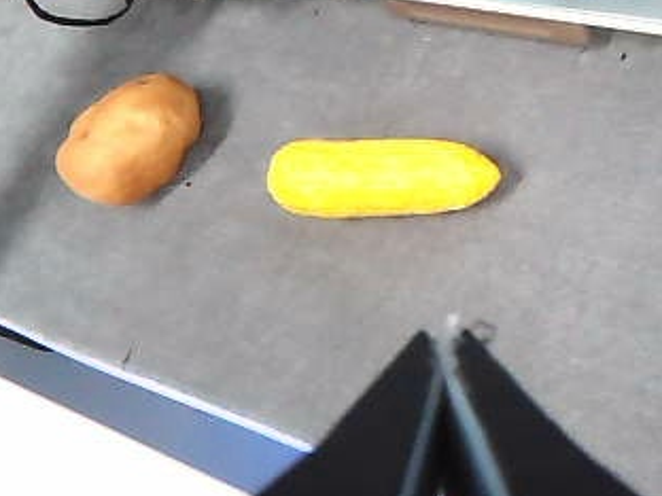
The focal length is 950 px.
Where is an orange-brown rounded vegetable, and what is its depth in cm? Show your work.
Location: (126, 145)
Edge pixels: (77, 194), (187, 85)
Span in the image = sqrt((187 - 77)^2 + (194 - 85)^2) = 155 px
Real span ≈ 9.3 cm
Distance from the camera = focal length * real span / span in the image = 950 * 9.3 / 155 = 57.0 cm
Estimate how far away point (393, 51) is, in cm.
59.8
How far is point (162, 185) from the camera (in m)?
0.60
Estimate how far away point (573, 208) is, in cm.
50.0
